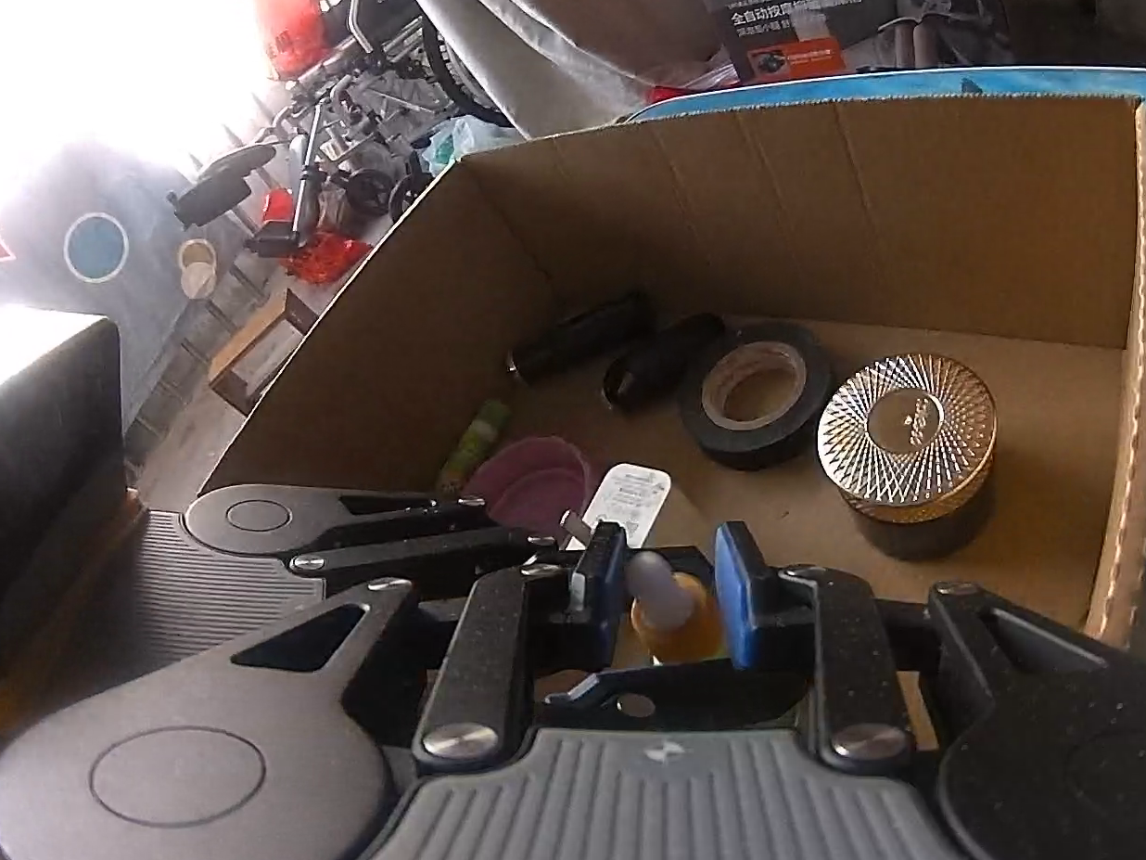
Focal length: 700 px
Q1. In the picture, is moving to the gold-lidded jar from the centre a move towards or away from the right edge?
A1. Towards.

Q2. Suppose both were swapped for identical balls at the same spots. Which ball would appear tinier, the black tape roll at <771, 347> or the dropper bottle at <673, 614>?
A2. The black tape roll.

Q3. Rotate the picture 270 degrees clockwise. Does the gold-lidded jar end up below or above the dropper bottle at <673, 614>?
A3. Above.

